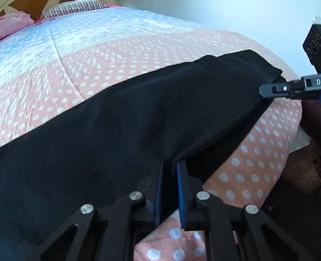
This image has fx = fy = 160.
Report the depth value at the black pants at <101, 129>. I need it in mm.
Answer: 148 millimeters
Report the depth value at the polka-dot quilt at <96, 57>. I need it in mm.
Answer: 287 millimeters
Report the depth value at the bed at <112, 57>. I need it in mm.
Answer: 284 millimeters
